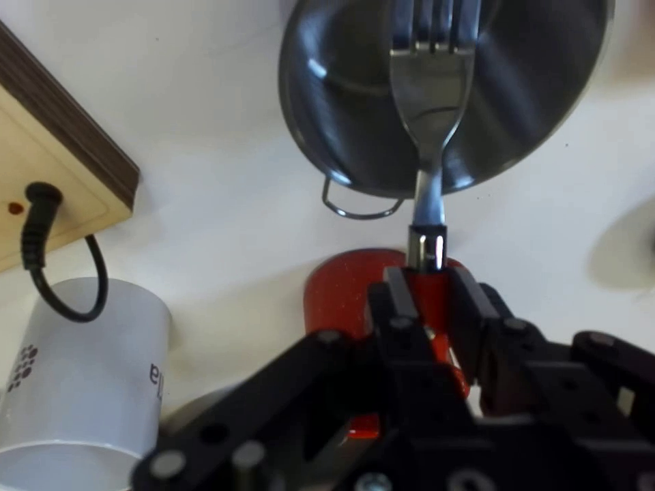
greater camera distance (the point at (445, 303), the point at (561, 202)): the point at (561, 202)
front-most of the point at (163, 344), the point at (615, 419): the point at (615, 419)
the point at (37, 149) depth from viewpoint: 7.8 inches
closest to lens, the point at (541, 379) or the point at (623, 273): the point at (541, 379)
real distance the point at (445, 303) to the point at (37, 149): 6.5 inches
